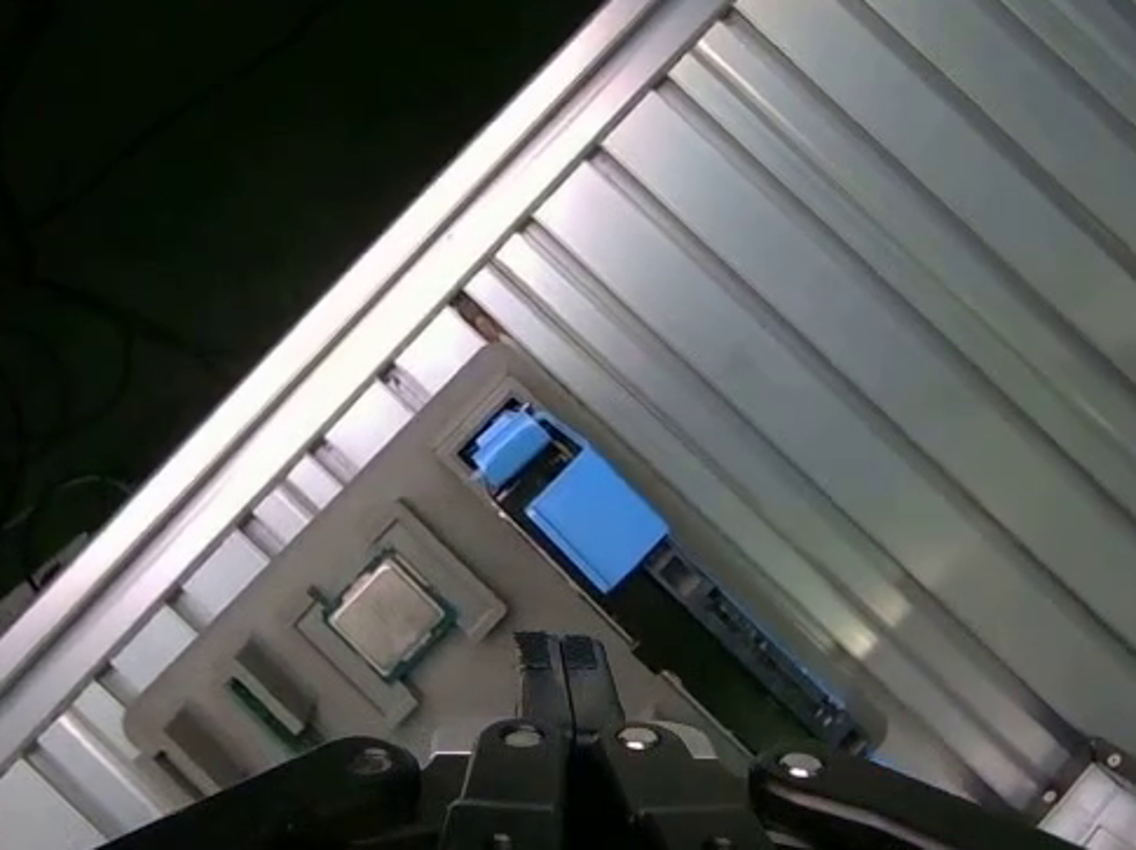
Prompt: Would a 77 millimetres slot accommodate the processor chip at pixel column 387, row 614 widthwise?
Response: Yes

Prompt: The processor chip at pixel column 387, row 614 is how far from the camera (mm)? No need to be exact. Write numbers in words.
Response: Three hundred thirty-eight millimetres

